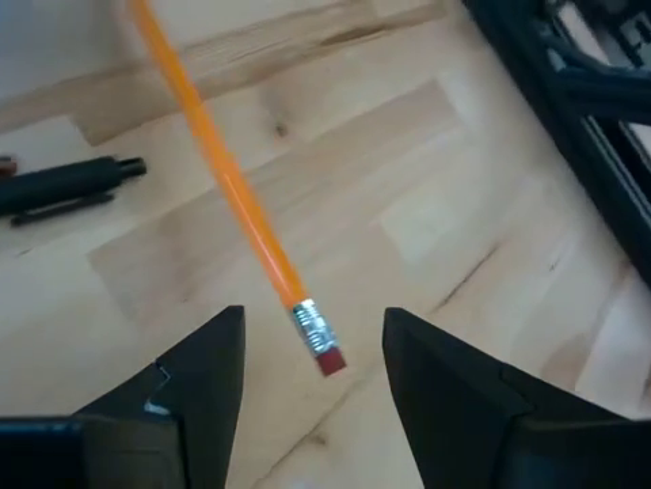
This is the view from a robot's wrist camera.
1. In this image, how far are the gripper's fingertips from the orange pencil at x=232, y=178 (cm)?
7.7 cm in a straight line.
2. Relative to the TCP, is the black pen at x=2, y=197 off to the right?
No
3. Tell me the along-axis distance from the gripper's tips to the black pen at x=2, y=197. (Unit: cm)
2.3 cm forward.
4. Looking at the wrist feed, should the fingers be moved up or down to point at the black pen at x=2, y=197?
Looks like up.
